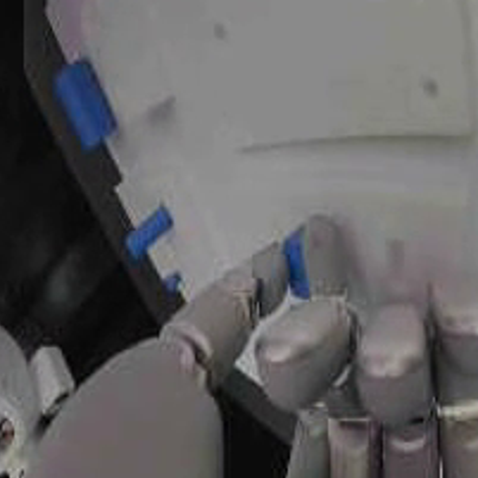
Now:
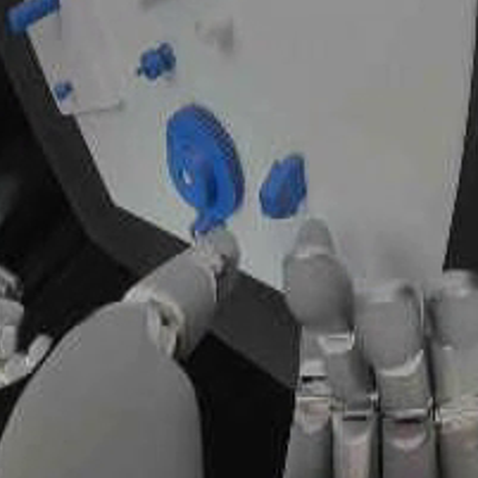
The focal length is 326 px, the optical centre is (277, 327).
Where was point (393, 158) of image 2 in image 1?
out of view
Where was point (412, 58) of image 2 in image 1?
out of view
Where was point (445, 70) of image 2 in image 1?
out of view
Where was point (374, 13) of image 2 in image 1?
out of view
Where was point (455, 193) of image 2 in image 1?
out of view
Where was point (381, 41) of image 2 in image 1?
out of view
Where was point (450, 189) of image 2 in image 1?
out of view
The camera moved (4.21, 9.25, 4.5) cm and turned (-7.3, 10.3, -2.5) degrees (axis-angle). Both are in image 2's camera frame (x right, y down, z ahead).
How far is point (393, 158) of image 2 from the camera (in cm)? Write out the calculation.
Match in image 1: out of view, so can't triangulate
Depth by eye ≈ 12.1 cm
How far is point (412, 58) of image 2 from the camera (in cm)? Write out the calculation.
Match in image 1: out of view, so can't triangulate
Depth by eye ≈ 9.1 cm
